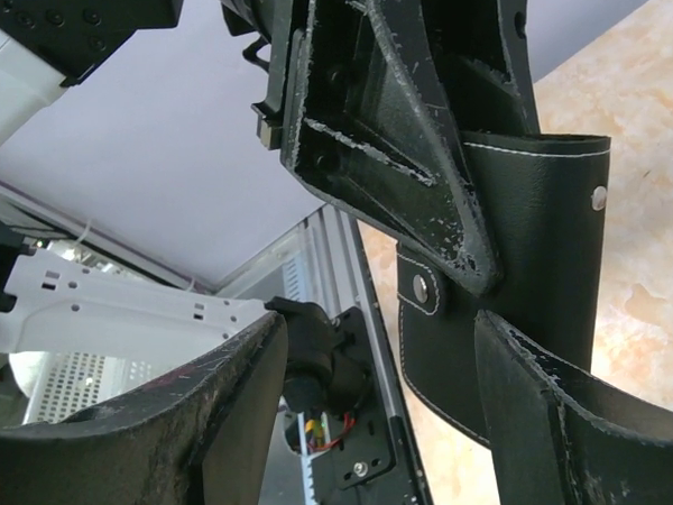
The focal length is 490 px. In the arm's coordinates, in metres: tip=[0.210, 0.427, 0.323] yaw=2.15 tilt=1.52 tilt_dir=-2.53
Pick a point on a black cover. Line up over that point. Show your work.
Black cover: at (541, 174)
Where the gripper would land: (436, 361)
Offset right in the image: about 0.058 m
Offset up in the image: about 0.022 m
Image right, in the arm's axes = (cos(yaw), sin(yaw)) = (cos(2.15), sin(2.15)) = (-0.547, 0.837)
Image up, in the arm's axes = (-sin(yaw), cos(yaw)) = (-0.837, -0.547)
Move = offset right * image right + offset up * image up = 0.058 * (-0.547, 0.837) + 0.022 * (-0.837, -0.547) = (-0.050, 0.037) m
New position = tip + move = (0.210, 0.427) + (-0.050, 0.037) = (0.160, 0.464) m
Length of the move = sqrt((-0.050)^2 + 0.037^2) = 0.062 m
Lined up already (within 0.02 m)? 0.062 >= 0.02, so no
